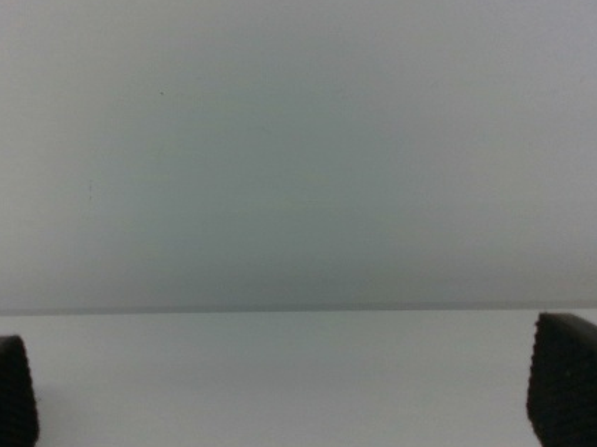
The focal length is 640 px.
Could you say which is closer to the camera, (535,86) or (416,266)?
(535,86)

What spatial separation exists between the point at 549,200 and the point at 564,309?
4.84 inches

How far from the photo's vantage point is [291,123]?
0.622m

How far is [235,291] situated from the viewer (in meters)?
0.678

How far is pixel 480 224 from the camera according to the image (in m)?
0.659

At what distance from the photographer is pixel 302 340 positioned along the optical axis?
58.7 centimetres

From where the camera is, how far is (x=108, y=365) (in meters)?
0.543

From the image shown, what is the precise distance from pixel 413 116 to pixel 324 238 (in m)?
0.149

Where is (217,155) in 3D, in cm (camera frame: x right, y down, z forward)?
(-8.0, -6.7, 63.0)

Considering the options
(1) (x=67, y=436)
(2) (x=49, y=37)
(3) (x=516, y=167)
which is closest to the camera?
(1) (x=67, y=436)

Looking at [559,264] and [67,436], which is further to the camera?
[559,264]

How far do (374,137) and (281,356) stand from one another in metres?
0.228

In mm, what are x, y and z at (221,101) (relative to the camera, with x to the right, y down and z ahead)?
(-74, -117, 613)

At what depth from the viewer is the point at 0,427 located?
0.338 feet

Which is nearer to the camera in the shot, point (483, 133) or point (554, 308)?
point (483, 133)

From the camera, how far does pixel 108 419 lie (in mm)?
470

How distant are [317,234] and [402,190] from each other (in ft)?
0.313

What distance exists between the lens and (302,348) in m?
0.576

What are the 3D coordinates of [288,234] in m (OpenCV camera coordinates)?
(-0.010, 0.011, 0.658)

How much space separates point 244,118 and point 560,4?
0.990ft

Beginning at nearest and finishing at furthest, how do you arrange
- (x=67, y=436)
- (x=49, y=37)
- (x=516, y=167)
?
1. (x=67, y=436)
2. (x=49, y=37)
3. (x=516, y=167)

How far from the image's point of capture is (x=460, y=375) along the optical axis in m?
0.533

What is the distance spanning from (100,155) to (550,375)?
56.7 cm
